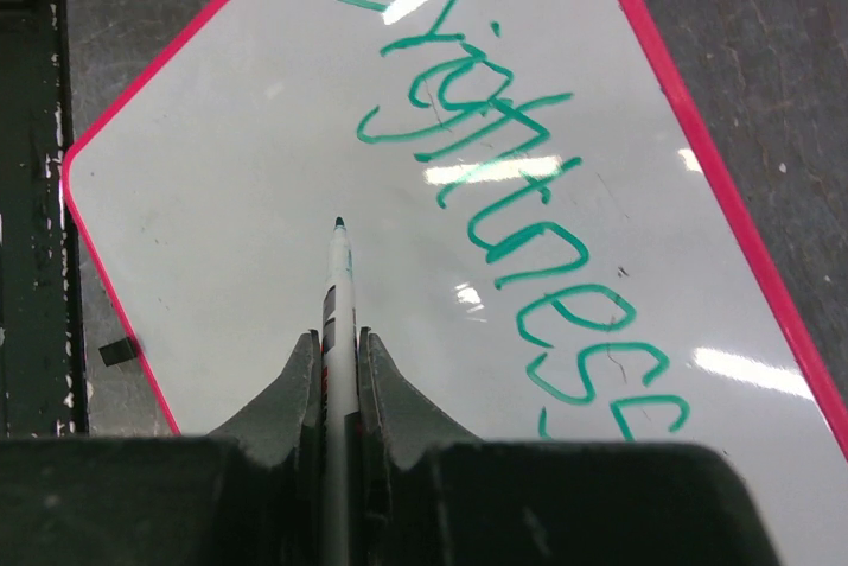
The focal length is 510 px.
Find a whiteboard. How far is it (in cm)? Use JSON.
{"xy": [469, 123], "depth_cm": 19.7}
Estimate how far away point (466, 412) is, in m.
0.220
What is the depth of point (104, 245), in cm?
30.5
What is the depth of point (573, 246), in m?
0.188
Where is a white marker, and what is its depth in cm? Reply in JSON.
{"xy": [346, 388], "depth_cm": 9.7}
